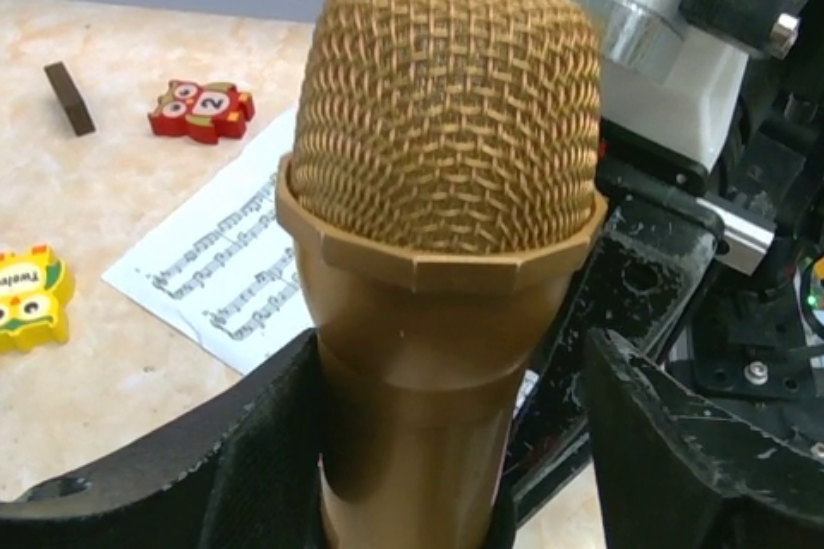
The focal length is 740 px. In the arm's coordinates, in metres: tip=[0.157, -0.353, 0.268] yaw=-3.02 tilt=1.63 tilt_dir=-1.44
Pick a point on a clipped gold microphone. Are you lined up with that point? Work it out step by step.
Clipped gold microphone: pixel (442, 205)
Going straight down, the gripper lands at: (456, 348)
Gap right in the picture ~ -0.001 m
Gap up in the picture ~ -0.016 m (measured parallel to the ground, though from here the point appears above the landing spot)
Picture right, in the arm's axes = (cos(yaw), sin(yaw)) = (cos(-3.02), sin(-3.02)) = (-0.993, -0.121)
Picture up, in the arm's axes = (-sin(yaw), cos(yaw)) = (0.121, -0.993)
Move = gap right * picture right + gap up * picture up = -0.001 * (-0.993, -0.121) + (-0.016) * (0.121, -0.993) = (-0.001, 0.016) m
New position = tip + move = (0.157, -0.353) + (-0.001, 0.016) = (0.156, -0.337) m
Distance to move = sqrt((-0.001)**2 + 0.016**2) = 0.016 m
Lined up (within 0.02 m)? 0.016 < 0.02, so yes
